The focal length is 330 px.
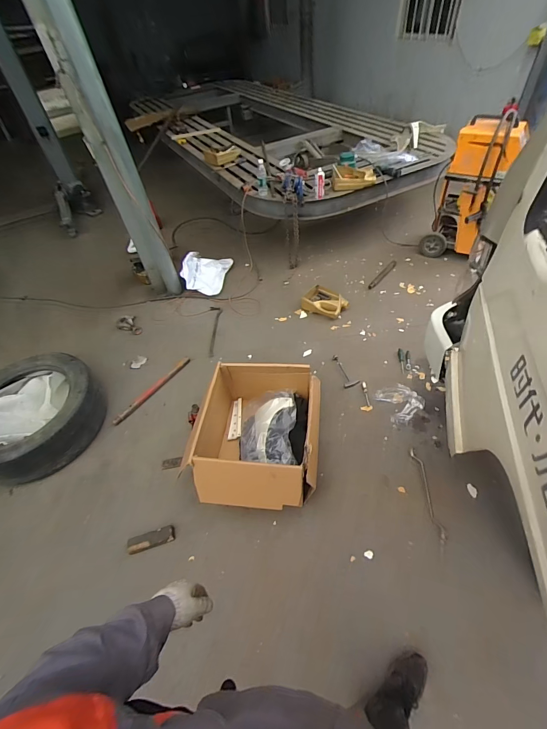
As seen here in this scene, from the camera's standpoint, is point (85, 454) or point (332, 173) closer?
point (85, 454)

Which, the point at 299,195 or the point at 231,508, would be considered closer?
the point at 231,508

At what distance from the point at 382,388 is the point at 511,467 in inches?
46.36

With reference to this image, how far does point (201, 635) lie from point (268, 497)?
20.89 inches

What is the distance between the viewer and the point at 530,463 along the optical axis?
582 millimetres

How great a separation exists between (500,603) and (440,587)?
193 mm

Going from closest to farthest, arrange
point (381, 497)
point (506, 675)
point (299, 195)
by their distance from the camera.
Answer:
1. point (506, 675)
2. point (381, 497)
3. point (299, 195)

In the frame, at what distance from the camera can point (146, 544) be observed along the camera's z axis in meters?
1.387

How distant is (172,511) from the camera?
144.2 centimetres

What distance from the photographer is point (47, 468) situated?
1669 mm

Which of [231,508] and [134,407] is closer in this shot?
[231,508]

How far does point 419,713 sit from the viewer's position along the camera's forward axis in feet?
3.480

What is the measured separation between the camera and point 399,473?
1.552 meters

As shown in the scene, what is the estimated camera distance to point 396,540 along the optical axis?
1.373 meters

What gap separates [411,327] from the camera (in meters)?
2.150

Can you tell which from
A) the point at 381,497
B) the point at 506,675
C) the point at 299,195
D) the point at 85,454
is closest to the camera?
the point at 506,675

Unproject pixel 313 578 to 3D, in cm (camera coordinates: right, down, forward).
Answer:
(15.9, 85.8, 133.1)

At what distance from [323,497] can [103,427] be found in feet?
3.971

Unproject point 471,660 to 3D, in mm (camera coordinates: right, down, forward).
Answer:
(669, 998, 1121)

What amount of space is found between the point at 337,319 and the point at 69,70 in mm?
2010

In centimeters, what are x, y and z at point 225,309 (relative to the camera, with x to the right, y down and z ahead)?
(-35.6, -40.9, 245.7)

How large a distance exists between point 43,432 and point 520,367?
177.5 centimetres

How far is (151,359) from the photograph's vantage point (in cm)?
222.8
